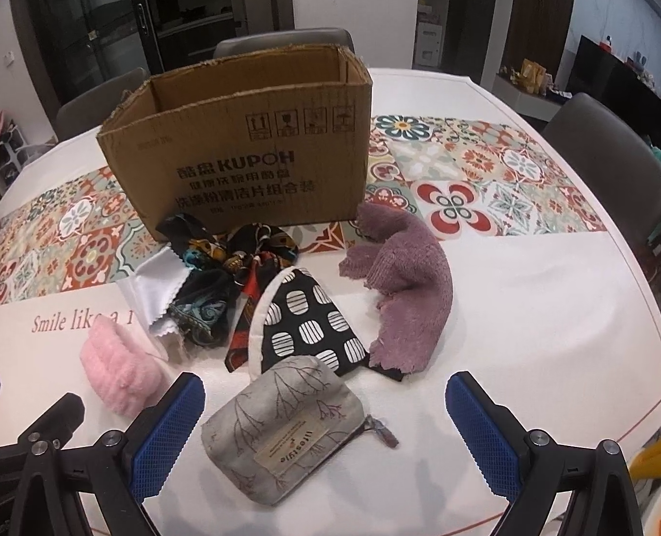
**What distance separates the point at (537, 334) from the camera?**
approximately 236 mm

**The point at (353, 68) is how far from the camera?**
approximately 245 mm

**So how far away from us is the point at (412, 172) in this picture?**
approximately 371 mm

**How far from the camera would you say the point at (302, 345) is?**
approximately 207 mm

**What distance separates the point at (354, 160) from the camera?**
approximately 248 mm

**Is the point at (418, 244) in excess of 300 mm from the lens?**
nope

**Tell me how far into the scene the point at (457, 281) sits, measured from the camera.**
approximately 272 mm

